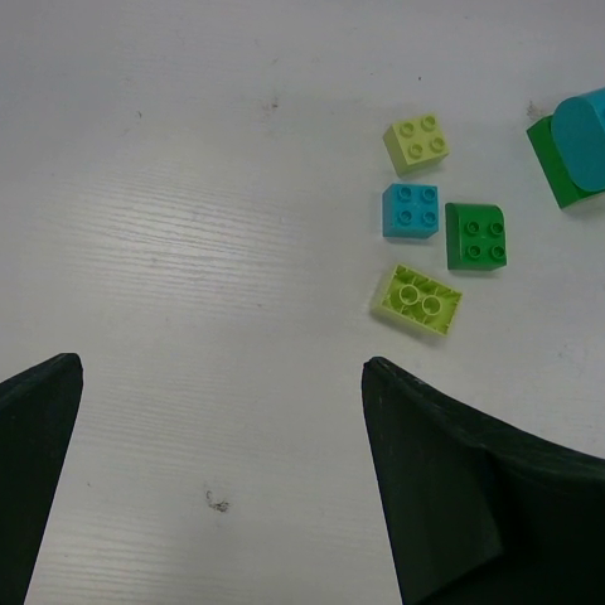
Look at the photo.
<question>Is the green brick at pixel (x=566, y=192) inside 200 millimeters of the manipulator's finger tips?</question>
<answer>no</answer>
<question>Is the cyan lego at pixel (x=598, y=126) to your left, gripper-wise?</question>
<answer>no</answer>
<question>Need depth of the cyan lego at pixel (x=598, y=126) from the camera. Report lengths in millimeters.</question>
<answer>~298 millimeters</answer>
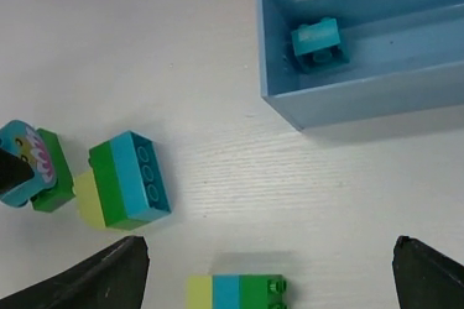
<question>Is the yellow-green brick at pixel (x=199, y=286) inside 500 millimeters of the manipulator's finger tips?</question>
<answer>yes</answer>
